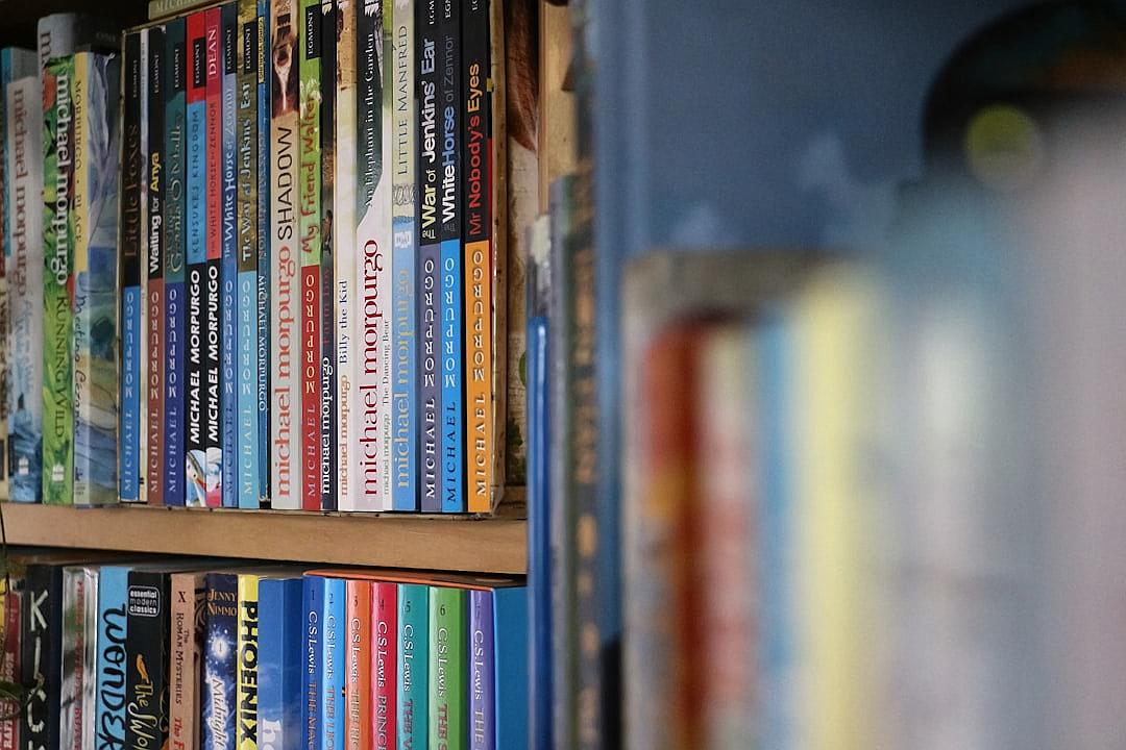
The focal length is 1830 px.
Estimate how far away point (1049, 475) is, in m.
0.371
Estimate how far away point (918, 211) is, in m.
0.377
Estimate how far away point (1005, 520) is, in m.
0.372
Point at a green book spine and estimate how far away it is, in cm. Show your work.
Position in the image: (56, 282)
Edge pixels: (56, 59), (56, 501)
Size in the image = 501 - 59 = 442 px
Real size ~ 19.5 cm
Distance = focal length * real size / size in the image = 1830 * 19.5 / 442 = 80.7 cm
